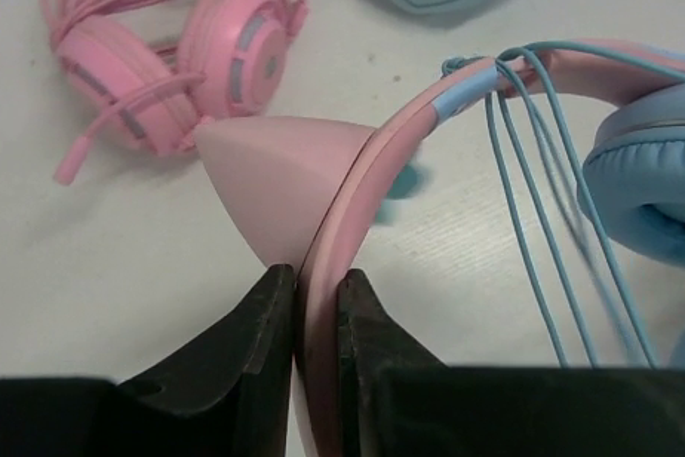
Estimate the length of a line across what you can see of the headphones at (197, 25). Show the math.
Physical size ≈ 18.3 cm
Endpoints: (54, 54), (304, 4)
Size in the image = √((304 − 54)² + (54 − 4)²) = 255 px
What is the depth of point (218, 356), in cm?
8.9
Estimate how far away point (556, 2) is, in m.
0.494
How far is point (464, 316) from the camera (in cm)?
42.9
